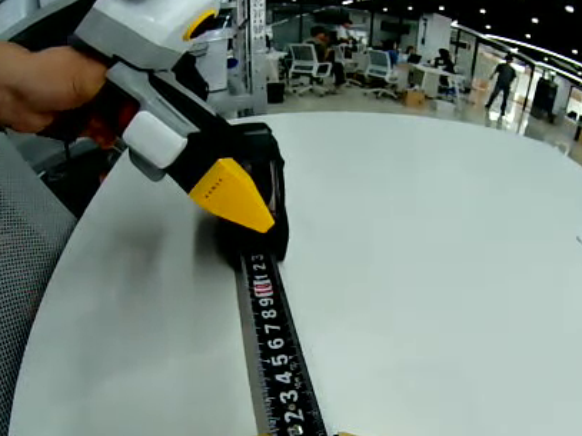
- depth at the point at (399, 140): 44 cm.
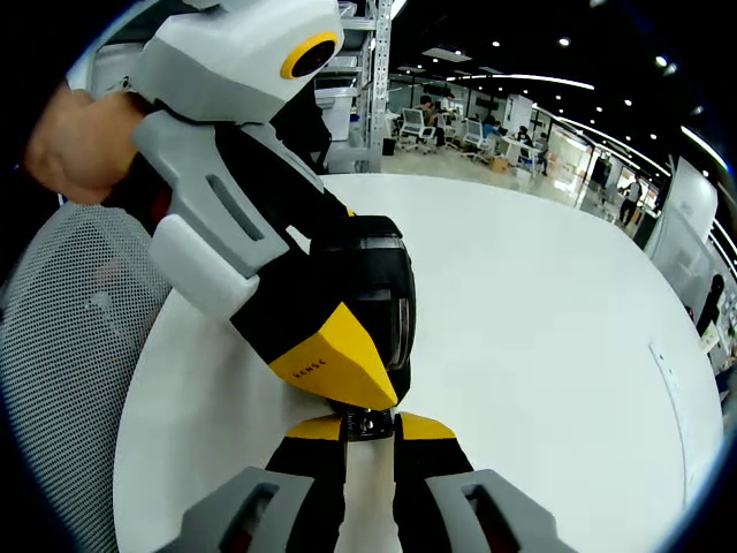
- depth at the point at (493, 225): 31 cm.
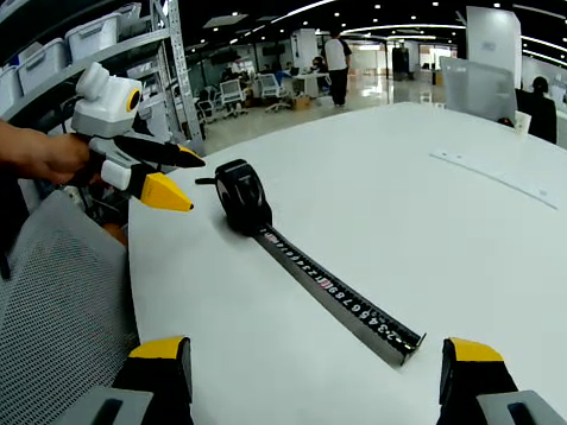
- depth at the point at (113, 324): 23 cm.
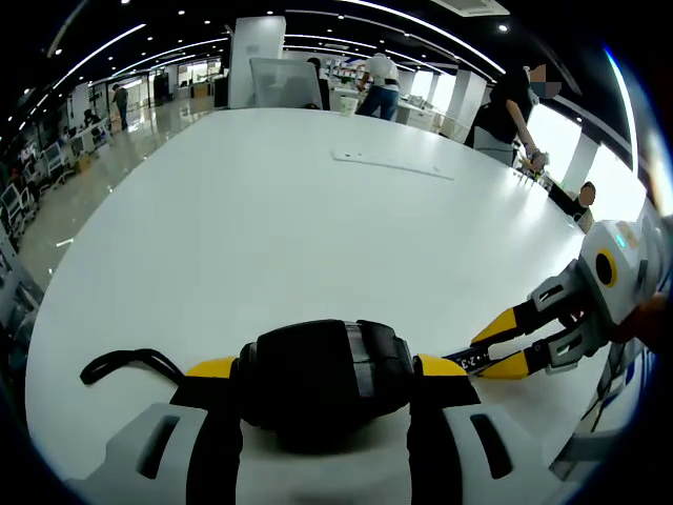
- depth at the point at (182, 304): 16 cm.
